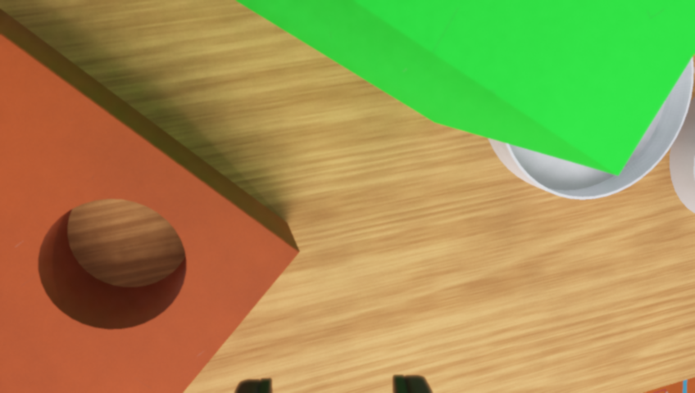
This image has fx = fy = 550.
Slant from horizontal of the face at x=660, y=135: 89°
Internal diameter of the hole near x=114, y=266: 5.5 centimetres
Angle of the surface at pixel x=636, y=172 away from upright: 1°
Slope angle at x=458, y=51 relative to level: 0°
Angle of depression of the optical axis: 71°
